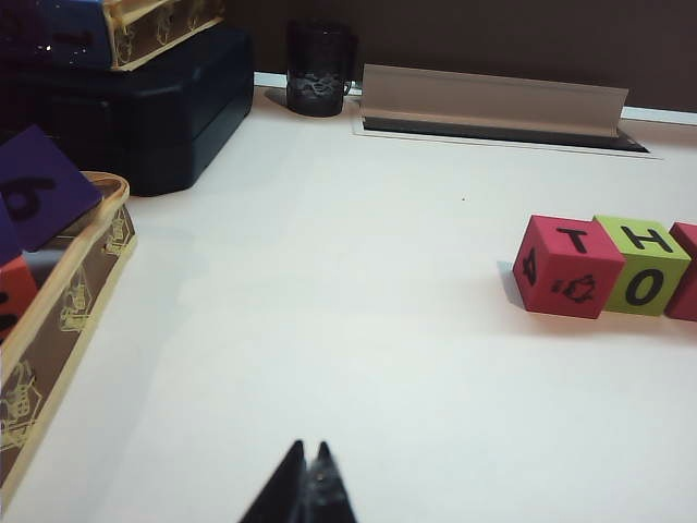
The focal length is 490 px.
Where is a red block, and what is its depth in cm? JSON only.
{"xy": [17, 288], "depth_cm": 25.5}
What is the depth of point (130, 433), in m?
0.238
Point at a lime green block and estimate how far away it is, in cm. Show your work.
Location: (657, 262)
Edge pixels: (633, 313), (644, 220)
Apparent size = sqrt((644 - 633)^2 + (313 - 220)^2) = 94 px
Actual size ≈ 7.0 cm
Distance = focal length * actual size / apparent size = 490 * 7.0 / 94 = 36.5 cm
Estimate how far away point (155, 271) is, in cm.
34.1
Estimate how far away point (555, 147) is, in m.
0.629
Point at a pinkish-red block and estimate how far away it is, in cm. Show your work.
Location: (567, 267)
Edge pixels: (516, 261), (620, 273)
Apparent size = sqrt((620 - 516)^2 + (273 - 261)^2) = 105 px
Actual size ≈ 7.1 cm
Distance = focal length * actual size / apparent size = 490 * 7.1 / 105 = 33.1 cm
